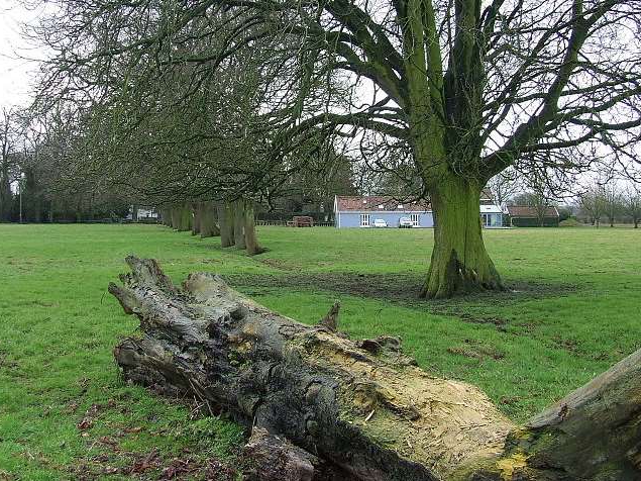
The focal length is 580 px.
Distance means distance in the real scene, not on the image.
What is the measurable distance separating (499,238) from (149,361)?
135 feet

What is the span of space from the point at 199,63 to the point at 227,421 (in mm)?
8774

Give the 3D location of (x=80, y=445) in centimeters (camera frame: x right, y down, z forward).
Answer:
(-186, 158, 452)

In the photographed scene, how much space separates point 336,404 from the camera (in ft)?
11.7

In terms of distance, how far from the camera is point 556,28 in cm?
1046

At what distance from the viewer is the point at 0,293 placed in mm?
12563

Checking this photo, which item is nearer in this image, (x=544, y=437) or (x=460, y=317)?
(x=544, y=437)

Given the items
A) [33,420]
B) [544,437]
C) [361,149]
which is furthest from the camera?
[361,149]

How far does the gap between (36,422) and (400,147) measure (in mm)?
9331

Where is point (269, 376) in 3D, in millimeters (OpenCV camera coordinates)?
(-381, 1005, 4310)

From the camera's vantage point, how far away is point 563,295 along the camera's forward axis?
1292 cm

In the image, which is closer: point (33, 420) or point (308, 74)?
point (33, 420)

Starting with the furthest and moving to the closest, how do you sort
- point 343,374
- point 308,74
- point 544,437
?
point 308,74
point 343,374
point 544,437

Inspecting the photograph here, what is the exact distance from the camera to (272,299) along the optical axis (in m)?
11.8

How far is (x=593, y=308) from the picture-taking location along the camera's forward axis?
433 inches

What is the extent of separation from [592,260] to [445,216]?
561 inches

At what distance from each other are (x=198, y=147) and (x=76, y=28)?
3.27 m

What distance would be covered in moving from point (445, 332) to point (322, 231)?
4915 cm

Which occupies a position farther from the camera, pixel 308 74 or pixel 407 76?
pixel 407 76

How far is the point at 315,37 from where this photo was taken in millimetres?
10235

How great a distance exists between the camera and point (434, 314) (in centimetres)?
1056

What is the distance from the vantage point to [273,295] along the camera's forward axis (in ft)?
40.9

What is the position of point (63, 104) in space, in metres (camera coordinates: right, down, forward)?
(-5.23, -2.76, 11.85)
